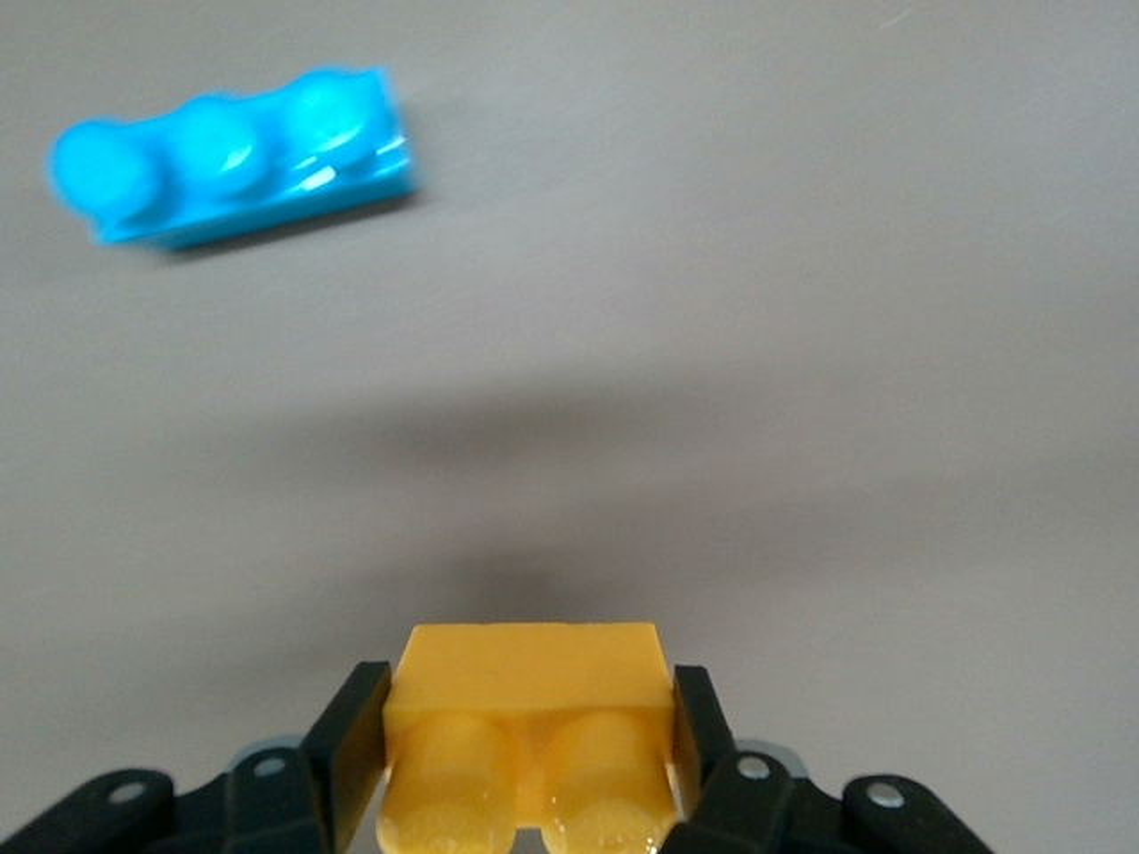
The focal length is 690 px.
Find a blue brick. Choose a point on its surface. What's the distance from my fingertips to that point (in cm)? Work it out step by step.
Where the fingertips would meet: at (531, 695), depth ≈ 16.4 cm
Blue brick: at (232, 153), depth ≈ 19.2 cm
Forward = object depth - fingertip depth = 19.2 - 16.4 = 2.8 cm
Right of the fingertips ≈ -8.6 cm
Down from the fingertips ≈ -14.1 cm
Total distance = sqrt(forward^2 + right^2 + down^2) = sqrt(2.8^2 + (-8.6)^2 + (-14.1)^2) = 16.8 cm
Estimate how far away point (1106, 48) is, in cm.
26.7
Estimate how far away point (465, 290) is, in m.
0.257
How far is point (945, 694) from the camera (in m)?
0.318
